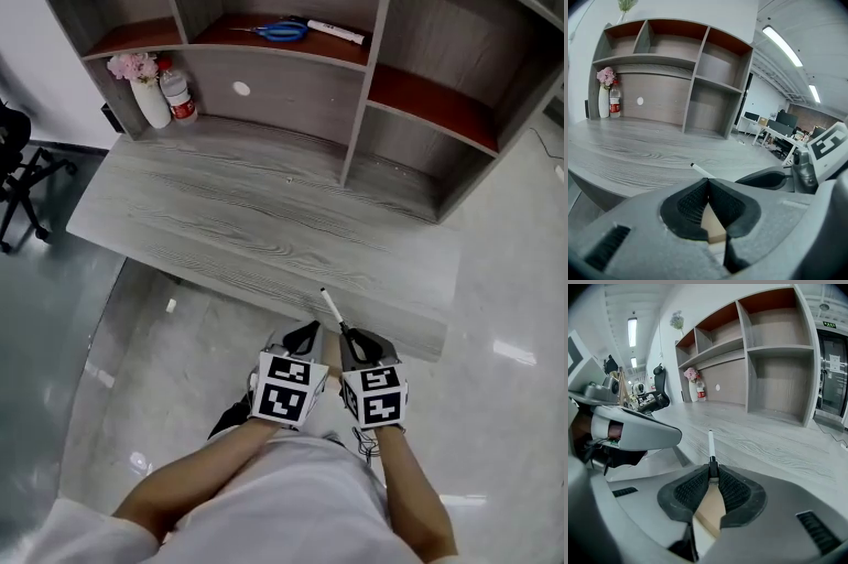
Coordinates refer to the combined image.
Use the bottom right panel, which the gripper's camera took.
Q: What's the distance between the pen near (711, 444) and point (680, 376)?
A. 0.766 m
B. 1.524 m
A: A
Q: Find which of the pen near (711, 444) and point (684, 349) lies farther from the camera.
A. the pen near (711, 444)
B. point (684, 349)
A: B
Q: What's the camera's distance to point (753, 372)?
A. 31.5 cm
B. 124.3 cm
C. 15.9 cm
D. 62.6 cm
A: A
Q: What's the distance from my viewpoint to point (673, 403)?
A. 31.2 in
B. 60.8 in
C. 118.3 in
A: B
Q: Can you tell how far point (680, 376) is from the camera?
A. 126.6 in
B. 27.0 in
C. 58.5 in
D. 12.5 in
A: B
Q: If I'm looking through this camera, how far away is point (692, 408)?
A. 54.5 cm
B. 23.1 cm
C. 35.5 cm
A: A
